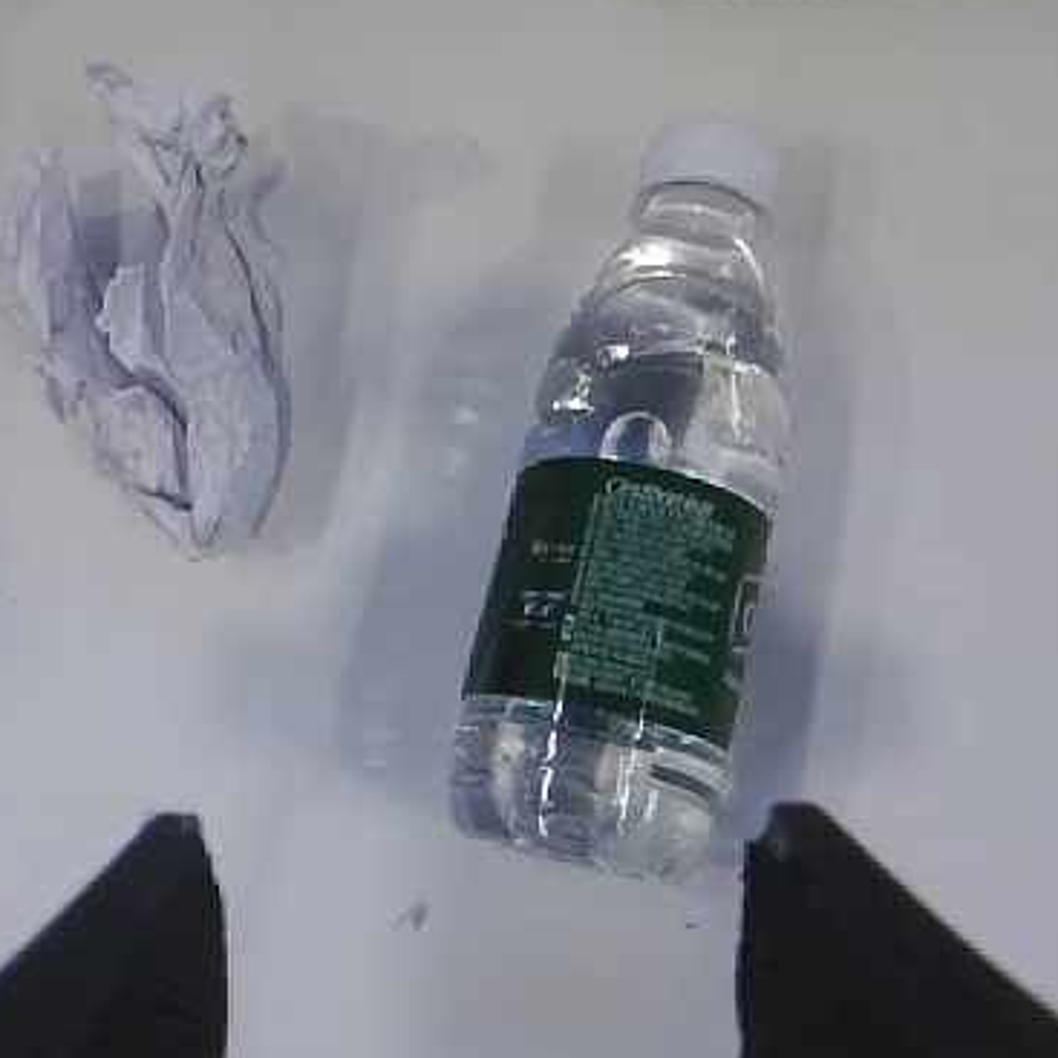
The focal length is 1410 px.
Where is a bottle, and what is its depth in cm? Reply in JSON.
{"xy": [609, 644], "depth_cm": 29.1}
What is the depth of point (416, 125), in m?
0.401
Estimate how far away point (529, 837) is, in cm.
29.0
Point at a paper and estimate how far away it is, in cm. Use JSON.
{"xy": [154, 350], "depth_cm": 35.2}
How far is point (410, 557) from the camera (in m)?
0.368
